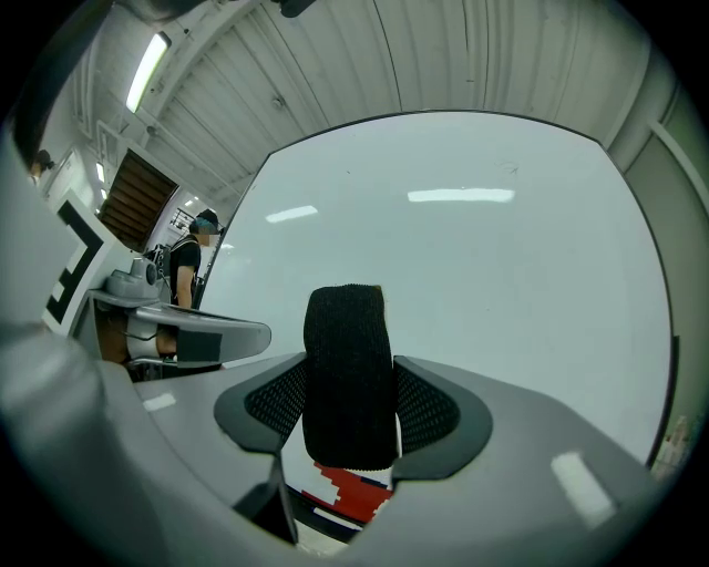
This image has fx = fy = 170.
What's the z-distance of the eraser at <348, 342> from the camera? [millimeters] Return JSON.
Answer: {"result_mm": 93}
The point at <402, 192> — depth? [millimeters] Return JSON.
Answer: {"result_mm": 250}
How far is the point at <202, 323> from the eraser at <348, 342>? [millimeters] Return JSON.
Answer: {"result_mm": 93}
